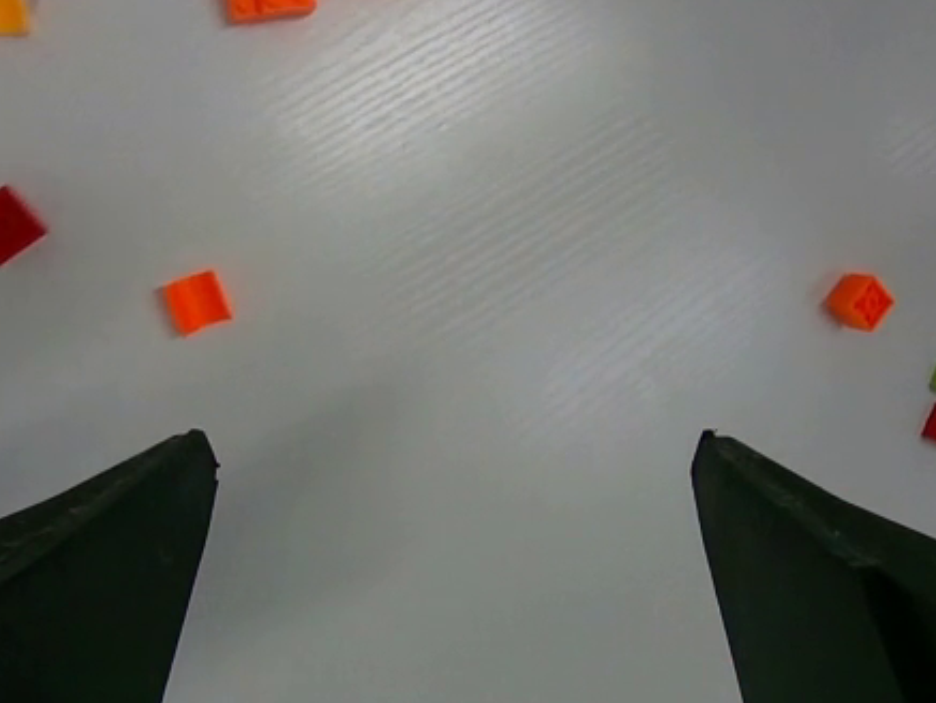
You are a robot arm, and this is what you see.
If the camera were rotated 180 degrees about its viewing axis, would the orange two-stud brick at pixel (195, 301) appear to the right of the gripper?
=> yes
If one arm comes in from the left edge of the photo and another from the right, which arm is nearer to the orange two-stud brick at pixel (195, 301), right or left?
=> left
